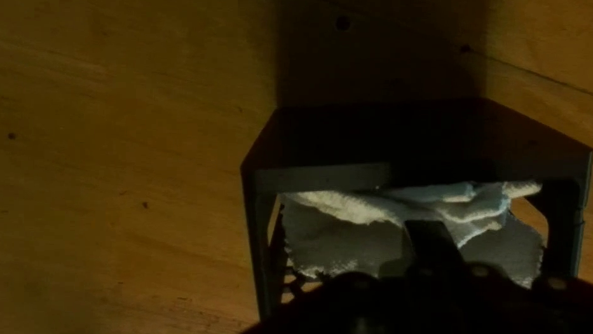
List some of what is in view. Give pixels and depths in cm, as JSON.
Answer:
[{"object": "black box", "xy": [378, 141], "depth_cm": 20.5}]

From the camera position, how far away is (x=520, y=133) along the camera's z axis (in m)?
0.203

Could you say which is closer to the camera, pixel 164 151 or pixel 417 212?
pixel 417 212

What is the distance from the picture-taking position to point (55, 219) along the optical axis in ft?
1.127

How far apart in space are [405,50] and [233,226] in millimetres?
167

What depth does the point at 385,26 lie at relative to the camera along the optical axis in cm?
28.6

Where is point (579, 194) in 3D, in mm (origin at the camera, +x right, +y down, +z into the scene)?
(109, 11, 170)

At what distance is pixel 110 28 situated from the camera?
0.300m

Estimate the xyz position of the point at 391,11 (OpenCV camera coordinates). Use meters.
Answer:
(0.058, -0.094, 0.283)

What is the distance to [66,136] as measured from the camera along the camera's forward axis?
324 millimetres

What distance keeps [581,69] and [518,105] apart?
0.043 meters

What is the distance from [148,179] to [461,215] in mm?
223

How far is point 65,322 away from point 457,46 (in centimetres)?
34.7

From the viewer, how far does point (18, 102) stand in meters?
0.320

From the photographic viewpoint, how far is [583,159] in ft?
0.547

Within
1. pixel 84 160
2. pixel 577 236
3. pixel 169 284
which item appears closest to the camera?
pixel 577 236

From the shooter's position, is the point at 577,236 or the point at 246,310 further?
the point at 246,310

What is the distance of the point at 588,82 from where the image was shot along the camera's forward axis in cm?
28.5
